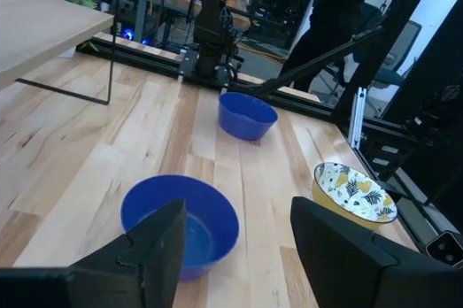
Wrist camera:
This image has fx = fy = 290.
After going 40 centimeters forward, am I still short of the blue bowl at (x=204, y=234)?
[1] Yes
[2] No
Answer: 2
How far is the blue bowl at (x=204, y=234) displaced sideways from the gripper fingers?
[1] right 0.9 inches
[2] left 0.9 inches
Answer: 2
